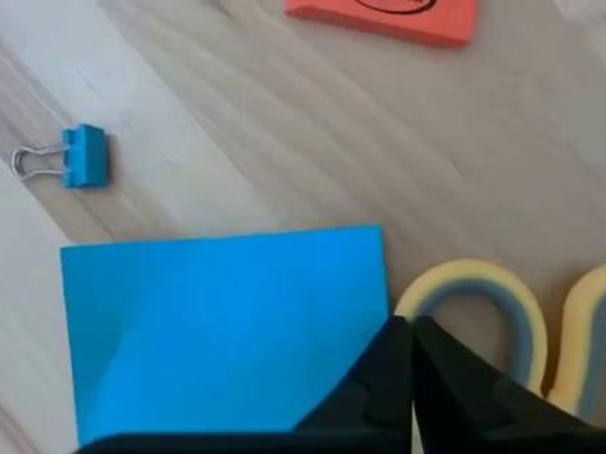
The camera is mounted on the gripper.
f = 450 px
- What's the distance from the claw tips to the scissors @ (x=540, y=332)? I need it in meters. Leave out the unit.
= 0.031
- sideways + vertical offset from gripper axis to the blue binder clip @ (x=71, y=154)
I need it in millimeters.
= left 81 and up 41
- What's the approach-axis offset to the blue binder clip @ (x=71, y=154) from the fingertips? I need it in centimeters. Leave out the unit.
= 1.3
